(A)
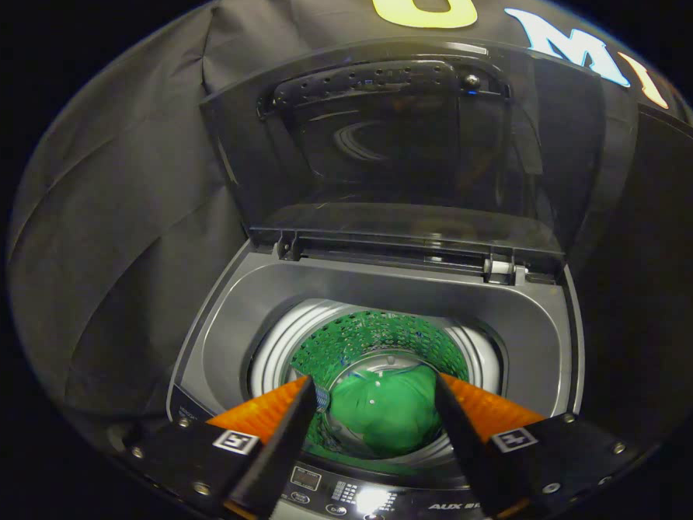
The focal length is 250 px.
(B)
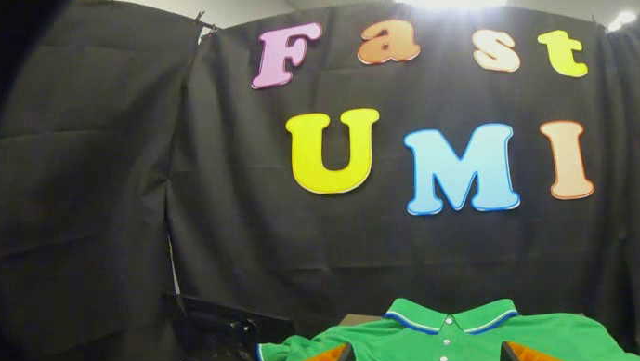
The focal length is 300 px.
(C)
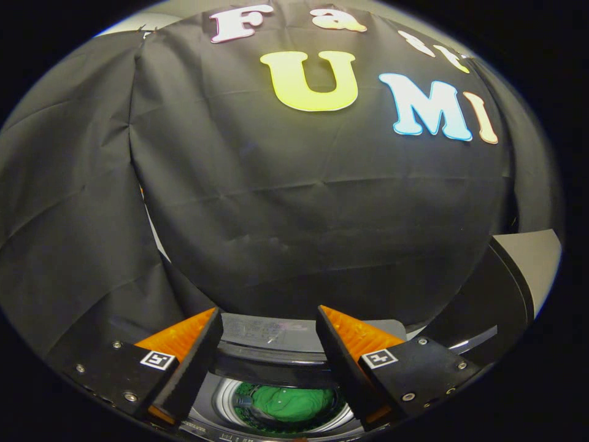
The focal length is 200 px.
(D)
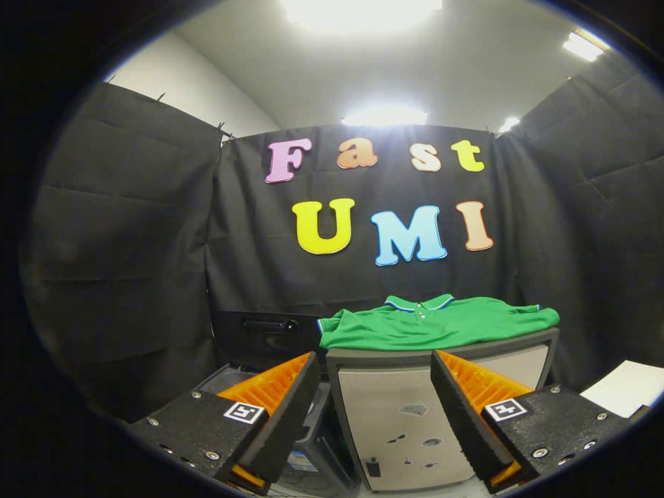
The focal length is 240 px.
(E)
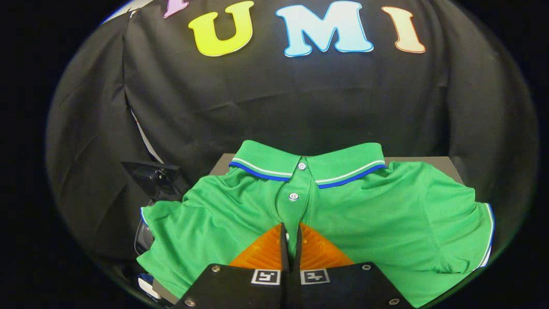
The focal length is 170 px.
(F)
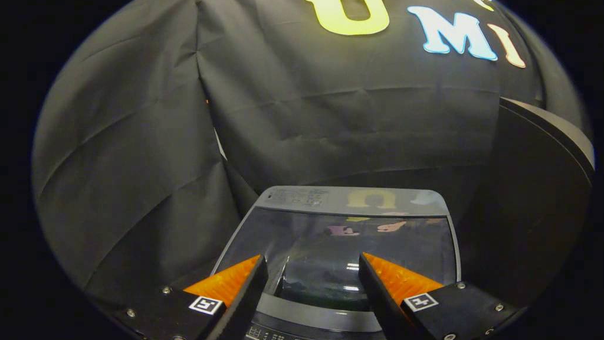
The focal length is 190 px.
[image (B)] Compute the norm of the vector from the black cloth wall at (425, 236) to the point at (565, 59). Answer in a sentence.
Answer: The segment joining the black cloth wall at (425, 236) and the point at (565, 59) has a length of 91.4cm.
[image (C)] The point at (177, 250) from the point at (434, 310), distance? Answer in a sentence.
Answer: In the real scene, the point at (177, 250) and the point at (434, 310) are separated by 130.1cm, point to point.
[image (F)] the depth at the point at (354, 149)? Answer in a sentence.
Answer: The depth of the point at (354, 149) is 72.7cm.
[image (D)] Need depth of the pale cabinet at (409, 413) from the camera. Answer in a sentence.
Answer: The pale cabinet at (409, 413) is at a depth of 29.4cm.
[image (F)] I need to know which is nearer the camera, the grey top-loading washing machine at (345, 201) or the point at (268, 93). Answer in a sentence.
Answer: Of the grey top-loading washing machine at (345, 201) and the point at (268, 93), the shallower in depth is the grey top-loading washing machine at (345, 201).
